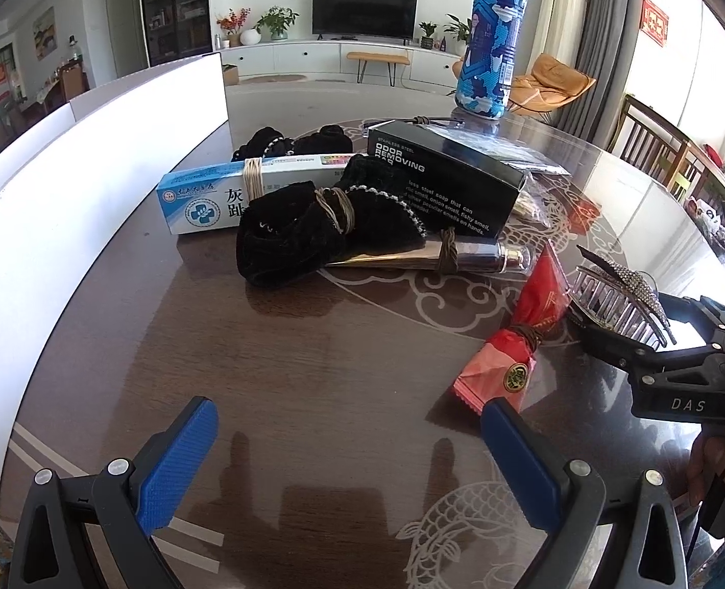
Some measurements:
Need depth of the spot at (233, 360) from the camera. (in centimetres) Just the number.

14.3

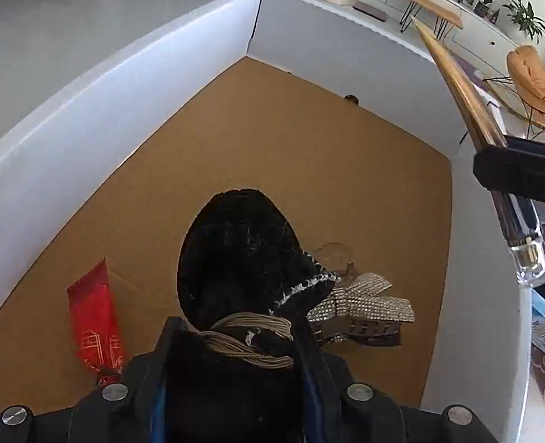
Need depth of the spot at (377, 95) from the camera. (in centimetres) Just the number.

37.6

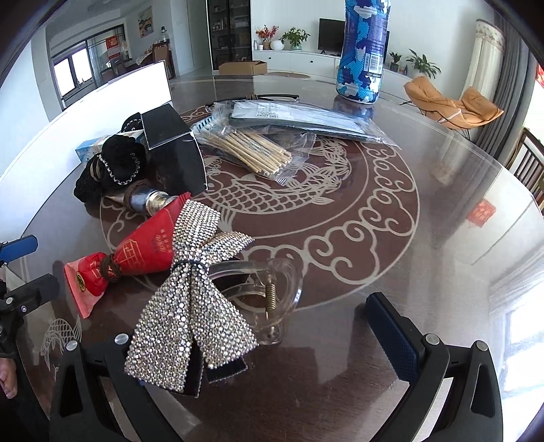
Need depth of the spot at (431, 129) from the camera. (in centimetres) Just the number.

30.8

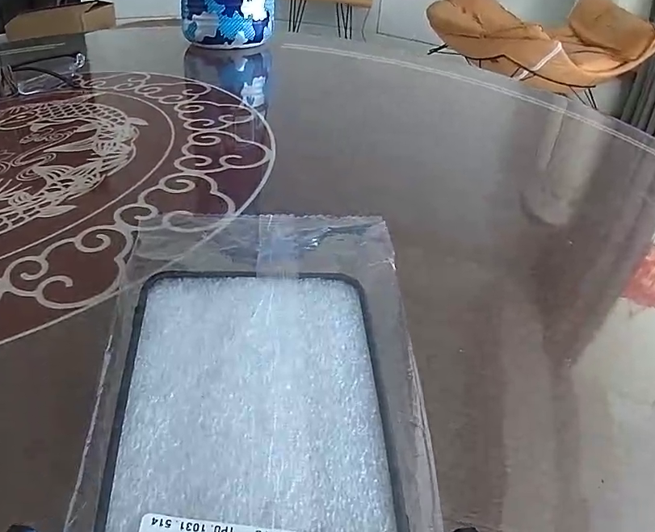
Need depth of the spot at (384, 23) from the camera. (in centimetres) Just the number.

247.9

